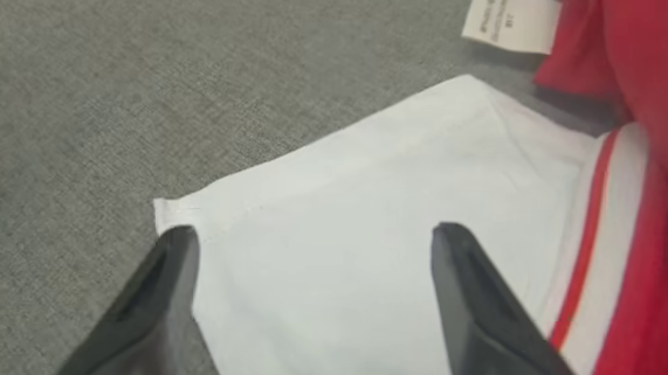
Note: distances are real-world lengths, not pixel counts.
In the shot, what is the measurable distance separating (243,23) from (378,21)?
5.4 centimetres

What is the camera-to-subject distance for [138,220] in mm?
181

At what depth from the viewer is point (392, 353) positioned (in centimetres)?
14.6

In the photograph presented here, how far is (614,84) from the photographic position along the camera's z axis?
6.99 inches

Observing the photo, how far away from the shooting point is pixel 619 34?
0.155 metres

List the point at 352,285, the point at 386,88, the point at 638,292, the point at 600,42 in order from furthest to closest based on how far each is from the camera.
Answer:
the point at 386,88 → the point at 600,42 → the point at 352,285 → the point at 638,292

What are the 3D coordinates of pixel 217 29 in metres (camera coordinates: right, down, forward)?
(-0.048, -0.064, 0.234)

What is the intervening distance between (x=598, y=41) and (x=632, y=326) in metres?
0.090

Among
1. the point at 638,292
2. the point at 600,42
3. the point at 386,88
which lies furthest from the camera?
the point at 386,88

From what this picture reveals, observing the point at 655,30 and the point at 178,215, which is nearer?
the point at 655,30

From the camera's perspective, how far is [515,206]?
0.535 feet

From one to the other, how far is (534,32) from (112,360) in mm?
176

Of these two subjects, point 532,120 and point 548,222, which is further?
point 532,120

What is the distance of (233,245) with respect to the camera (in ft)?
0.553

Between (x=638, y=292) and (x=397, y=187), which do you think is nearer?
(x=638, y=292)

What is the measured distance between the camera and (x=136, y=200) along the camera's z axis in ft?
0.608

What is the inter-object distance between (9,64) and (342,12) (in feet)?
0.466

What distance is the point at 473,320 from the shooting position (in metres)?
0.081

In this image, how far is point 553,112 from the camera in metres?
0.190

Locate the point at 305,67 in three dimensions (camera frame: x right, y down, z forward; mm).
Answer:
(-11, -45, 213)

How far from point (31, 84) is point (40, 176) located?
5.1 centimetres

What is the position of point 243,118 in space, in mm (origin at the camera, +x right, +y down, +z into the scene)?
(-32, -24, 200)

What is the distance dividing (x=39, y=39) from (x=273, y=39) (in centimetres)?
10.6
